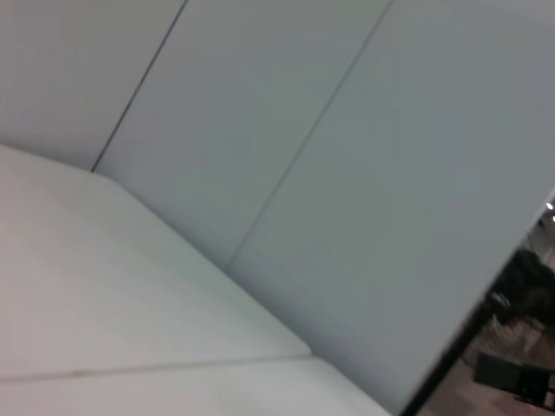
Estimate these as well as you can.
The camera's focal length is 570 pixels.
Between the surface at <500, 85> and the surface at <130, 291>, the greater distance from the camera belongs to the surface at <500, 85>.
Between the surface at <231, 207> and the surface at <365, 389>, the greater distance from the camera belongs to the surface at <231, 207>.
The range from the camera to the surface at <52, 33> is 88.3 centimeters.
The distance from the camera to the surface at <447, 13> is 88.9 centimeters.
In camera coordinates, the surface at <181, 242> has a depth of 99.8 centimeters.
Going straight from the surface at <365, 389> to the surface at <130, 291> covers 40.4 centimeters.
